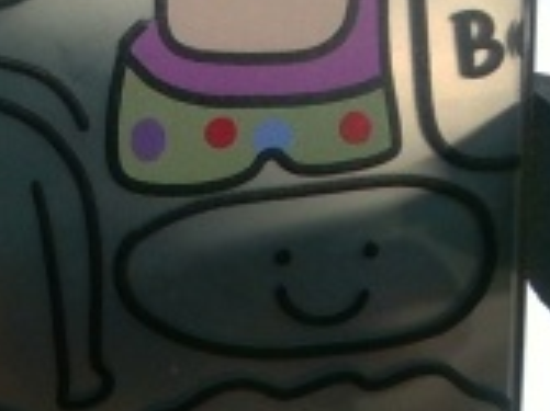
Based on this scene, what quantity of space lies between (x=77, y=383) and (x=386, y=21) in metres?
0.06

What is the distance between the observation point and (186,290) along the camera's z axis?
8.5 centimetres

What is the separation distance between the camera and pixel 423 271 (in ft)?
0.30

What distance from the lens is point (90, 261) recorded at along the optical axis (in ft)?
0.27

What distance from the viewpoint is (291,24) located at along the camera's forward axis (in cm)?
8.1

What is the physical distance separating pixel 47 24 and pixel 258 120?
2.6 cm

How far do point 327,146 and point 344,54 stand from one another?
1.1 centimetres

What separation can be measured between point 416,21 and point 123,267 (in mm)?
44

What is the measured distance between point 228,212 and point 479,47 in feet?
0.11

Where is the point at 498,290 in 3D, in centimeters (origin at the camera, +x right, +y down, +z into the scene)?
(2.7, 1.0, 9.3)

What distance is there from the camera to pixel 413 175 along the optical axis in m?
0.09

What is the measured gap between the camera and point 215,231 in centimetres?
8.4

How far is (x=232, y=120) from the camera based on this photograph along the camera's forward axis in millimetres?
81

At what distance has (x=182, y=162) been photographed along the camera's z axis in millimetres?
81

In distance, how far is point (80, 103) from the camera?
0.252 feet

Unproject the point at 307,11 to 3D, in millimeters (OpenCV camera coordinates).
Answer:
(4, -22, 81)

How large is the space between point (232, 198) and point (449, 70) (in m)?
0.03

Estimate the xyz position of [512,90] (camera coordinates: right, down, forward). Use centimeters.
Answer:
(2.7, -1.4, 8.8)
